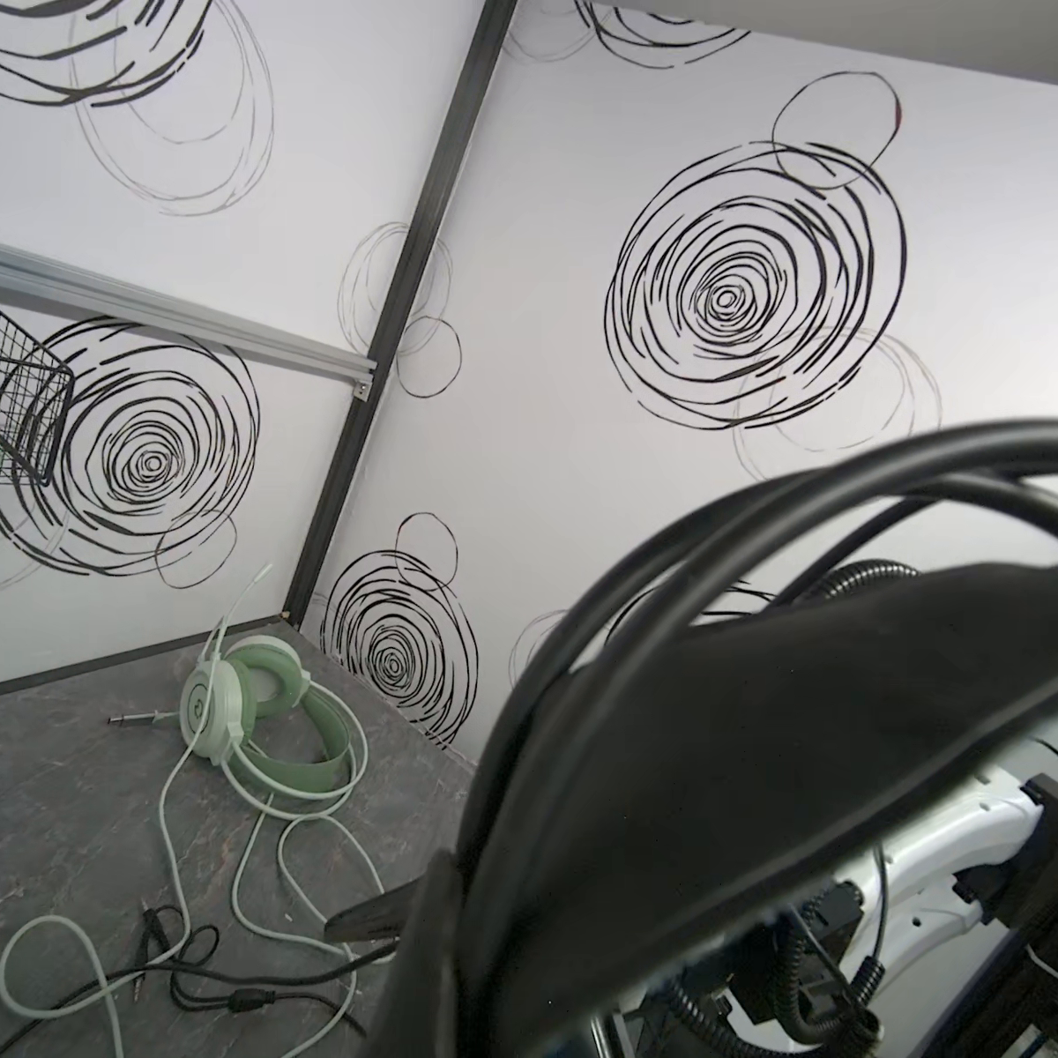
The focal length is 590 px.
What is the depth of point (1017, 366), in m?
0.590
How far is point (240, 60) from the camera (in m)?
0.588
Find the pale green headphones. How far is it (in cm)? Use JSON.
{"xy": [222, 718], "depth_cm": 63.6}
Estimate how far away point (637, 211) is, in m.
0.754
